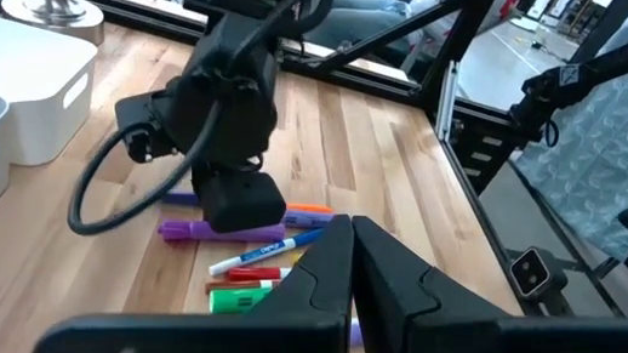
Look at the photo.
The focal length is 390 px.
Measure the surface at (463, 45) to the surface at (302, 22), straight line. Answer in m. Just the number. 0.533
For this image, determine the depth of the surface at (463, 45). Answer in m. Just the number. 0.691
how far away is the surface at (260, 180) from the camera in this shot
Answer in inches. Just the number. 13.0
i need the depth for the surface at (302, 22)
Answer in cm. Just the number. 25.5
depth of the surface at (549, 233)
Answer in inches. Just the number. 90.6
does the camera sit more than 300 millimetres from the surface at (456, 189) Yes
